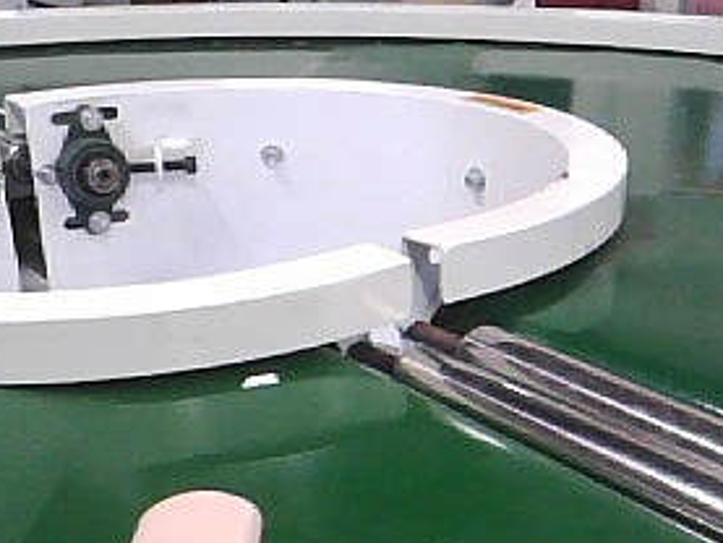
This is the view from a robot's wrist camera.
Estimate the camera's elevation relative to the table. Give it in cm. It's 23.7 cm up.
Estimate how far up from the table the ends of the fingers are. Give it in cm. The drop is 16.0 cm.
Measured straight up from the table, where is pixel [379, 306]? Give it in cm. Its height is 2.2 cm.
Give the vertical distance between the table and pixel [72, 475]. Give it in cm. Its height is 0.0 cm.
